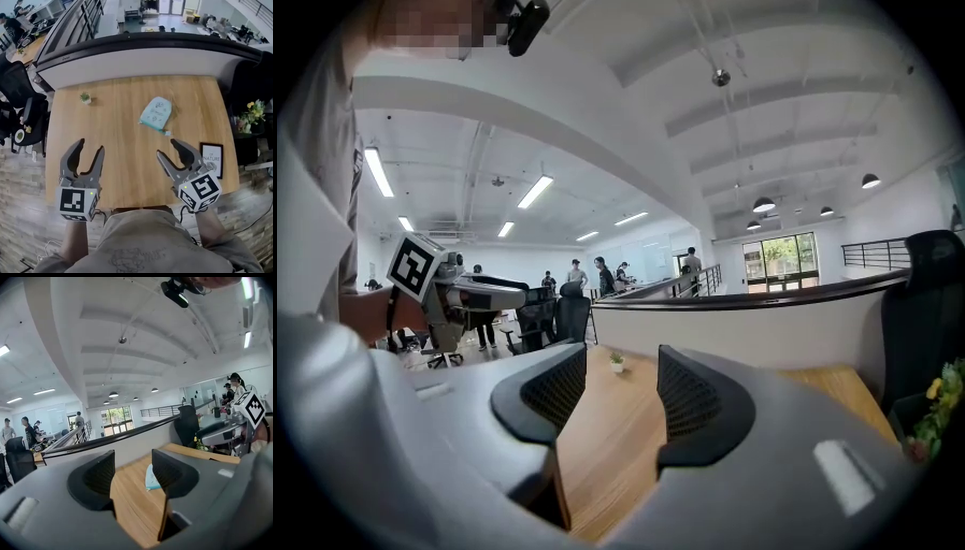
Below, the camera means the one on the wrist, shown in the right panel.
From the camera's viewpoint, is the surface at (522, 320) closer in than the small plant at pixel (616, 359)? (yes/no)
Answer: No.
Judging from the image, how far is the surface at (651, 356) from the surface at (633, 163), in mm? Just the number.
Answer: 1618
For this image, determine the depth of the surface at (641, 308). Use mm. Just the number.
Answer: 772
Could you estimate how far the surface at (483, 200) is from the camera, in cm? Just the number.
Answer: 352.3
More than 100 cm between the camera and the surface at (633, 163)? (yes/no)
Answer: Yes.
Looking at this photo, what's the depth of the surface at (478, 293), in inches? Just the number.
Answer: 6.4
